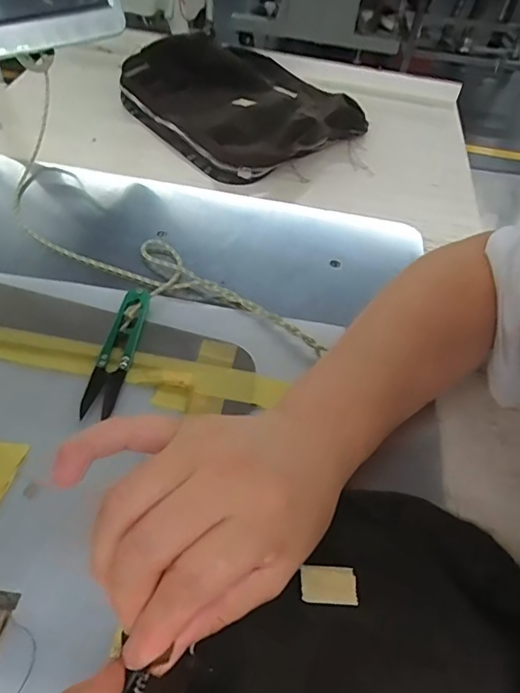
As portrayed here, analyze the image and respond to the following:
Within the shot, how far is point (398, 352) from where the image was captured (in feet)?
0.992

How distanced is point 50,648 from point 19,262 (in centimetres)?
27.5

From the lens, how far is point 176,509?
180 mm

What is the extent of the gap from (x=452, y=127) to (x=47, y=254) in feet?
1.659

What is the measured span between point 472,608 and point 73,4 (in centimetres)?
54.9

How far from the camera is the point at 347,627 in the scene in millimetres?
254

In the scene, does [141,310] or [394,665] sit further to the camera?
[141,310]

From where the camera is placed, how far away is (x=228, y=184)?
0.501 m

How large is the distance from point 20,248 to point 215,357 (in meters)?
0.189

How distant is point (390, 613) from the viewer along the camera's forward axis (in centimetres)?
26.1

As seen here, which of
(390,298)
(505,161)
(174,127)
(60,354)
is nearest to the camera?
(390,298)

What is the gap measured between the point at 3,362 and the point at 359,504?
244 millimetres

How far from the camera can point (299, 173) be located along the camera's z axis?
1.672 feet

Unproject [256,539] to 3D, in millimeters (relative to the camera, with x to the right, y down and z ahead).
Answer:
(-1, 68, 180)

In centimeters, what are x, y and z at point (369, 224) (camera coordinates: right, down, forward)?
(9.6, -10.7, 44.6)

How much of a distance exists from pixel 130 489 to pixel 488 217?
2.985 ft

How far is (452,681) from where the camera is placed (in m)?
0.246

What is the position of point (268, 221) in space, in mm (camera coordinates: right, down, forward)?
(7, -109, 441)

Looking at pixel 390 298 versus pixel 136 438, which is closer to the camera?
pixel 136 438

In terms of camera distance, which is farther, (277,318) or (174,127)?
(174,127)

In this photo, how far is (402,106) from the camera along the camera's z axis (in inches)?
25.45

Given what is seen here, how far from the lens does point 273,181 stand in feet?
1.645

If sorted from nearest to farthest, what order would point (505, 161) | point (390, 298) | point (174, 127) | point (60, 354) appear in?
point (390, 298)
point (60, 354)
point (174, 127)
point (505, 161)
